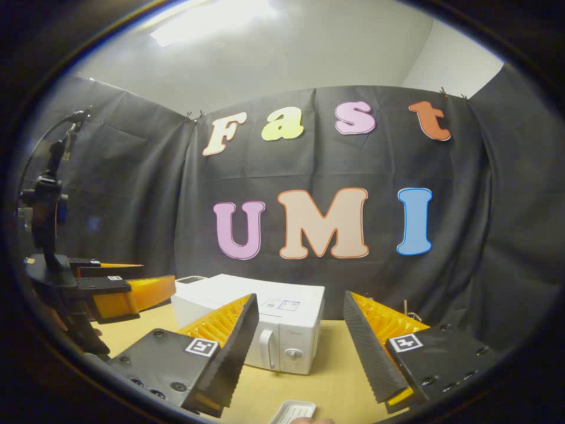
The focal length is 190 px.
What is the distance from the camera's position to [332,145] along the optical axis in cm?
74.0

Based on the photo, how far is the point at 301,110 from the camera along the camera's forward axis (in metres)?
0.82

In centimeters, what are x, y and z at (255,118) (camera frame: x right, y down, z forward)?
(-15.5, -57.5, 89.9)

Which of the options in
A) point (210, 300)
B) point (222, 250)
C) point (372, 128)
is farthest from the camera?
point (222, 250)

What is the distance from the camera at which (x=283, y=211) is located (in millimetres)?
775

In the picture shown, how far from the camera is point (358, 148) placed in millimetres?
700

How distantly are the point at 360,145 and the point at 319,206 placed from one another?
34.7 cm

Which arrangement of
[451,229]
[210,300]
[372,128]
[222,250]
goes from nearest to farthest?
[210,300] < [451,229] < [372,128] < [222,250]

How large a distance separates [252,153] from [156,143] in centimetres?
62.8

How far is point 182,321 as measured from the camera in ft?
1.39

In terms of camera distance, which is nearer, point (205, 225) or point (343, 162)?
point (343, 162)

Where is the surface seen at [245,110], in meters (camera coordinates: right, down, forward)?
(-0.226, -0.666, 0.933)

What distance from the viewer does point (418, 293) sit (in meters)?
0.56

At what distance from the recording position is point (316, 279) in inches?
27.62

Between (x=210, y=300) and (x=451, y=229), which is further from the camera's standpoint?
(x=451, y=229)

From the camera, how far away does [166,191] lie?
93.4 centimetres

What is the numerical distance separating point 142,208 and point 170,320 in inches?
25.37

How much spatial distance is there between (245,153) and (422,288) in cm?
107.2

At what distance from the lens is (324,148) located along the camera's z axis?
0.75 meters

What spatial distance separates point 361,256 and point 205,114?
1.34 m

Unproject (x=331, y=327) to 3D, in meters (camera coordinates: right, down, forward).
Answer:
(0.183, 0.519, 0.594)

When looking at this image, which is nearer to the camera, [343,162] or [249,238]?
[343,162]

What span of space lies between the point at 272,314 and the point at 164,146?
113.5 centimetres
